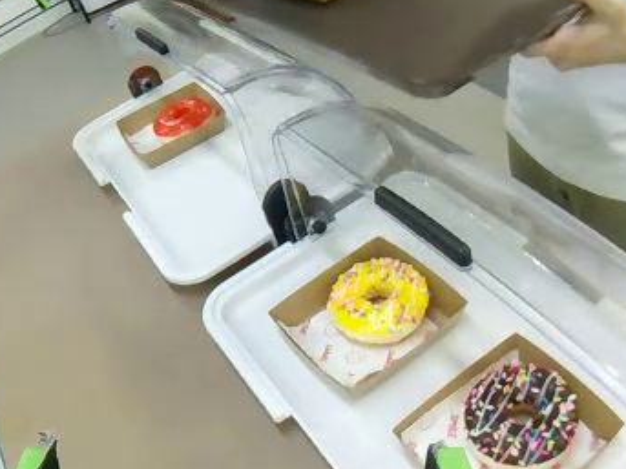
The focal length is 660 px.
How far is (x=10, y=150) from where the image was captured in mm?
2884

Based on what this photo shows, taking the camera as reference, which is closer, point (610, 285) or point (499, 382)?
point (610, 285)

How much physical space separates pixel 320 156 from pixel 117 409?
323 mm

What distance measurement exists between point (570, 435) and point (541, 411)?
3.1cm

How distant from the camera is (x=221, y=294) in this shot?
2.208 feet

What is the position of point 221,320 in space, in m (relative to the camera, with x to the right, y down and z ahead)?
(-0.090, 0.085, 0.653)

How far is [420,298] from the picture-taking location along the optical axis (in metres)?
0.61

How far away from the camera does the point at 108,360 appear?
678 mm

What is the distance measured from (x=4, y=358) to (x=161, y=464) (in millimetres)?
277

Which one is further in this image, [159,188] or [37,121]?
[37,121]

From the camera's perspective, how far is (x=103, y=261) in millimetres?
796

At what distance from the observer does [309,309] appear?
650mm

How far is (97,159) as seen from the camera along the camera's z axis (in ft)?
3.08

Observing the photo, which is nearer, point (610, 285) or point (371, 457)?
point (610, 285)

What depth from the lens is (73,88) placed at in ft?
10.40

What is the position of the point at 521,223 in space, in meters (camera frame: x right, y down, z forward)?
(0.145, -0.009, 0.447)

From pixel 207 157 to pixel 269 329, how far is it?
331 mm

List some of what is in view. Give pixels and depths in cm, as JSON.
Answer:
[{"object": "desk", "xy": [121, 437], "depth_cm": 60.3}, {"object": "yellow donut", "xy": [380, 296], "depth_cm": 62.3}, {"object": "sprinkled donut", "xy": [521, 416], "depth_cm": 49.0}]
